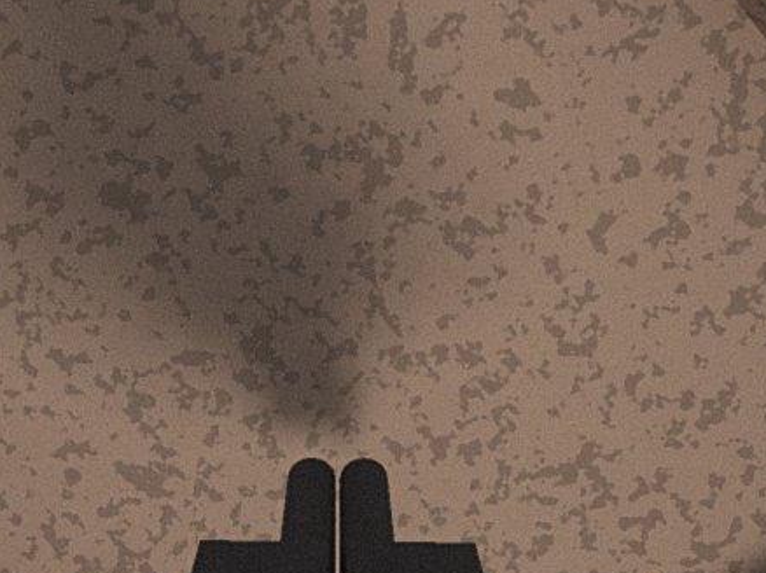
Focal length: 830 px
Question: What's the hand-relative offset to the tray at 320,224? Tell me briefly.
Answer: Go 0.3 cm left, 4.7 cm up and 1.7 cm forward.

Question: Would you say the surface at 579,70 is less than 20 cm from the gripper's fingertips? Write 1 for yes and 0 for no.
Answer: 1

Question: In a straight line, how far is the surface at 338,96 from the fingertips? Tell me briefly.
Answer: 7.3 cm in a straight line.

